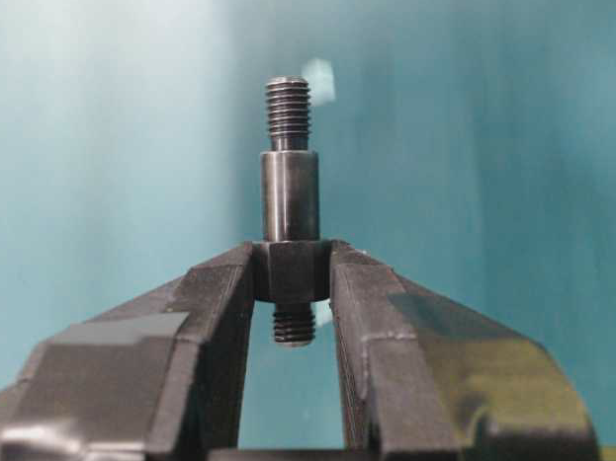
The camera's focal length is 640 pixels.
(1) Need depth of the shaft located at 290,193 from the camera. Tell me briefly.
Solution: The shaft located at 290,193 lies at roughly 16.0 centimetres from the camera.
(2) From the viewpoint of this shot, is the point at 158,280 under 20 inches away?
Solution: yep
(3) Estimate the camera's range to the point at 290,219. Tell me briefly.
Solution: The estimated depth of the point at 290,219 from the camera is 15.9 centimetres.
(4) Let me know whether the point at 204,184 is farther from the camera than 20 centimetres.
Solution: yep
